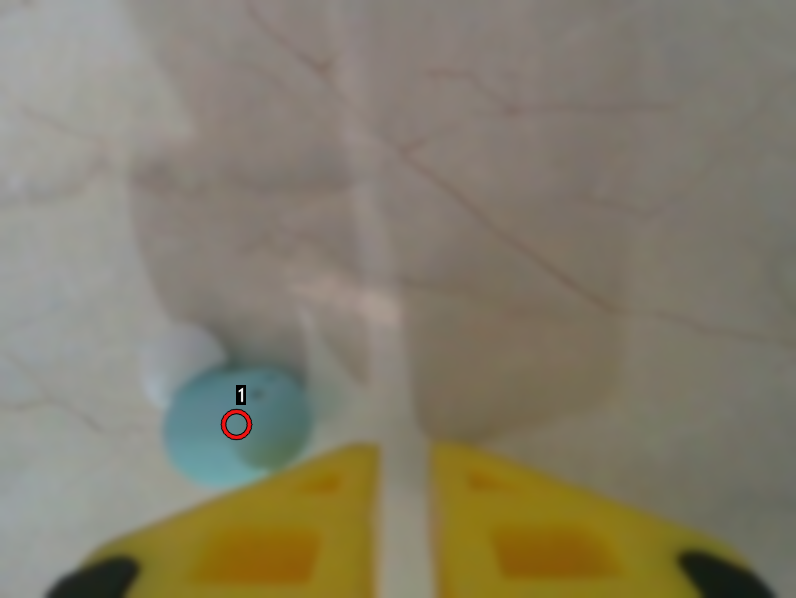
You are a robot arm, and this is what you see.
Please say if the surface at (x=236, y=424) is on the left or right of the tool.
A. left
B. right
A
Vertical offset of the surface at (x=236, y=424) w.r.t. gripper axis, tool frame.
up 0.2 inches
